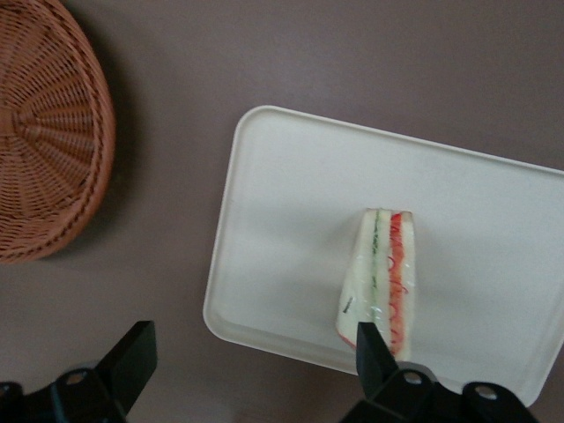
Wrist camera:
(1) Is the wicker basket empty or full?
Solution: Looks empty
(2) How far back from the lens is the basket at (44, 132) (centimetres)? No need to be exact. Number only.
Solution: 36
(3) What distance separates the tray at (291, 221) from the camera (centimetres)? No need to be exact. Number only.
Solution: 37
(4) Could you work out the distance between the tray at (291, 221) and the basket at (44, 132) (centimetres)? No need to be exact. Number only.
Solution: 28
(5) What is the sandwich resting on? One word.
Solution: Tray
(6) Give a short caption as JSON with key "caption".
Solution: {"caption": "A wrapped sandwich on a white tray beside a wicker basket, with black gripper fingers in view"}
